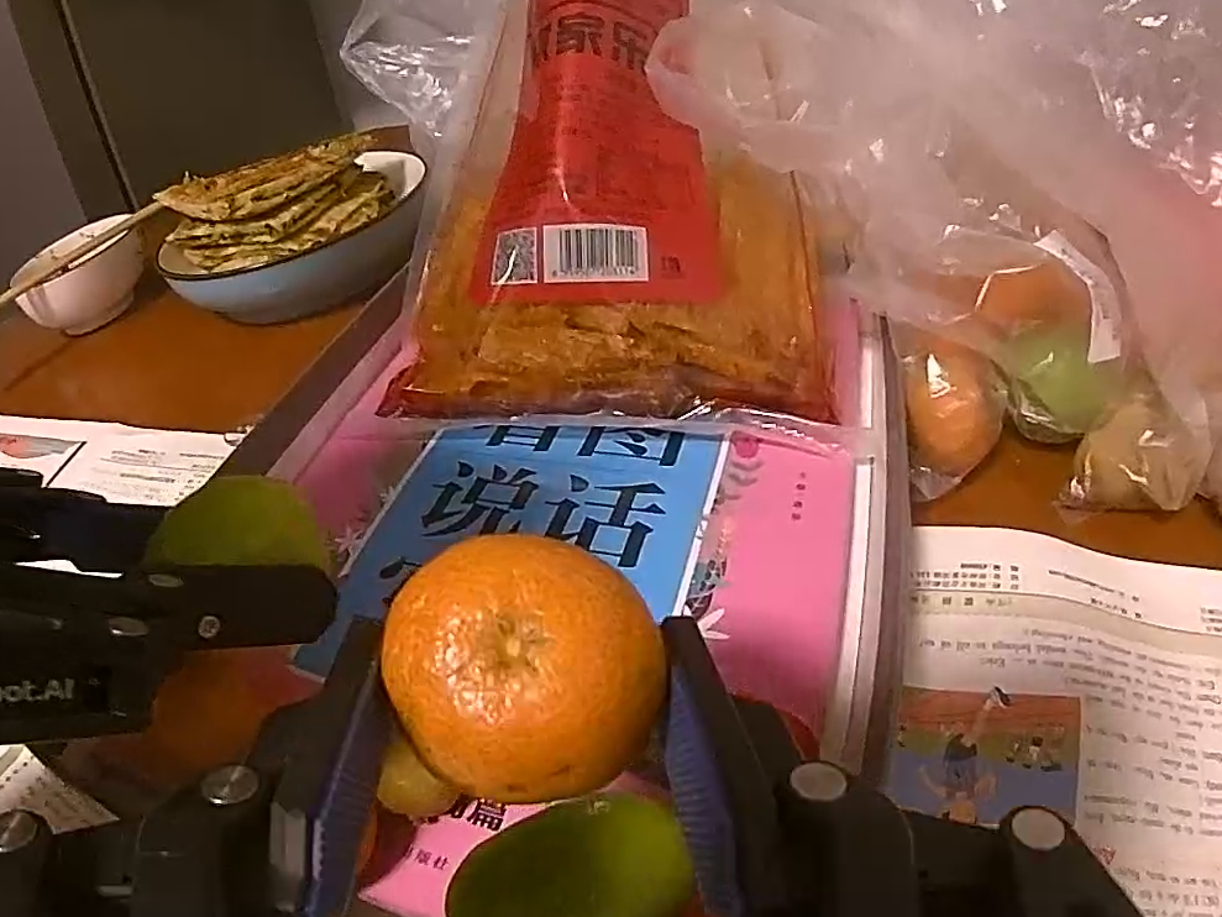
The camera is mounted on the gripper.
[request] Seen from the camera, is the motion left or right when the hand shifts sideways from where the green fruit at (236, 518) is to where the orange fruit at (524, 658) is?
a: left
b: right
[reply] b
[request] Sweeping the green fruit at (236, 518) closer to the orange fruit at (524, 658): fingers go on which side of the green fruit at (236, 518), right or left, in the camera view?
a: right
b: left
[reply] b
[request] Using a camera frame where z increases straight out from the lens, is the z value of the green fruit at (236, 518) smaller than that of the orange fruit at (524, 658)?
a: no
b: yes
[reply] a
